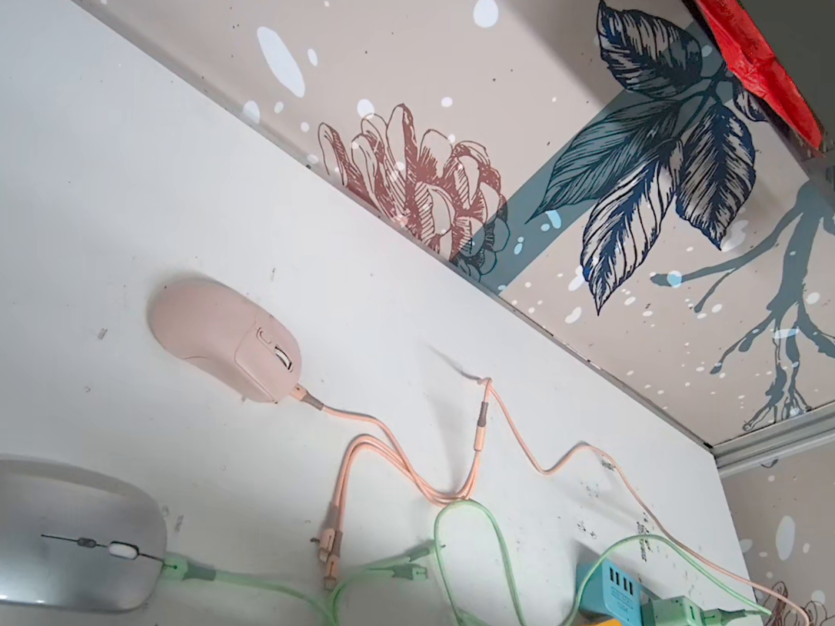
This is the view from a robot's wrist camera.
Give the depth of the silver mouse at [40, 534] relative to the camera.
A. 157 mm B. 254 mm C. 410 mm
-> B
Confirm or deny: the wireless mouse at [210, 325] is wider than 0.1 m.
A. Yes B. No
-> B
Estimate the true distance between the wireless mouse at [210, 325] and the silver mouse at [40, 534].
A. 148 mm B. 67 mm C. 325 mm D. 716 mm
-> A
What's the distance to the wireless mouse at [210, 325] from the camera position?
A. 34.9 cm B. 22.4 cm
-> A
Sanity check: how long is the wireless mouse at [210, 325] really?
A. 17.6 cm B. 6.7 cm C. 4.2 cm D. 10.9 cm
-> D
